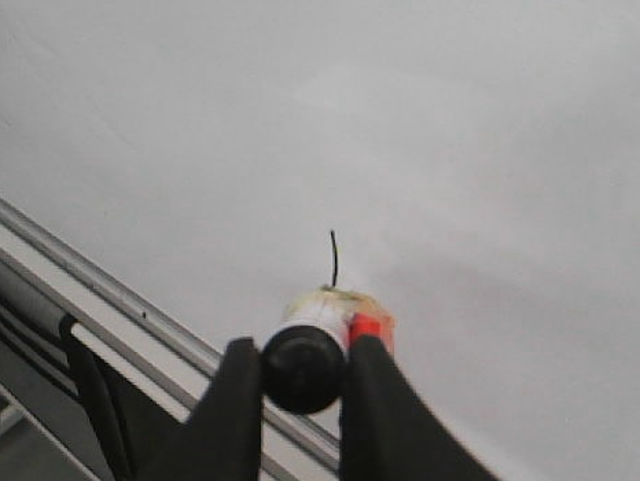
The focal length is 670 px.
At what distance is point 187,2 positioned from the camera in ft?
0.686

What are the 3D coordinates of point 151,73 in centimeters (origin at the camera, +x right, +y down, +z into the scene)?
(-6.1, -6.1, 24.2)

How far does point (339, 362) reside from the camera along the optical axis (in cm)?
11.2

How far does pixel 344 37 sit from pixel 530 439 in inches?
5.53

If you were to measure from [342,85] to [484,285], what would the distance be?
0.071m

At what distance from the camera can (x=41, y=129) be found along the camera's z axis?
32.8 centimetres

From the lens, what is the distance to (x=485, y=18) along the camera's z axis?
5.97 inches

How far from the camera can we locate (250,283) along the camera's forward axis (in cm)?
28.1

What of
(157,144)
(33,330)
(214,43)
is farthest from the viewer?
(33,330)

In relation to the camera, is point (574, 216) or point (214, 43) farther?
point (214, 43)

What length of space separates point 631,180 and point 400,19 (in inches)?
2.59

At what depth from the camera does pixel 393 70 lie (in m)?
0.175

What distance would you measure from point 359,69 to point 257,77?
0.133 ft

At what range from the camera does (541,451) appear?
22.3cm

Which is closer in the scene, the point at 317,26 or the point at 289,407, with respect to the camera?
the point at 289,407

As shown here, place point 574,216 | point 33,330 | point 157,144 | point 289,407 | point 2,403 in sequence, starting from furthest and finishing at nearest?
point 2,403, point 33,330, point 157,144, point 574,216, point 289,407

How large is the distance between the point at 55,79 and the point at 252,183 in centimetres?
11.4

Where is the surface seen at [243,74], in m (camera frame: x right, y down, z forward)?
(-0.024, -0.053, 0.211)

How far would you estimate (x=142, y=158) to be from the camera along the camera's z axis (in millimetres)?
280

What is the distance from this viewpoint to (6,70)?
316 mm

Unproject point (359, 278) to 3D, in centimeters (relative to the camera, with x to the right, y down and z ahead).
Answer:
(1.3, 1.3, 23.3)

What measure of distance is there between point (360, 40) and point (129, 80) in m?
0.113

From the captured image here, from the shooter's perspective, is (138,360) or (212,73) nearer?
(212,73)
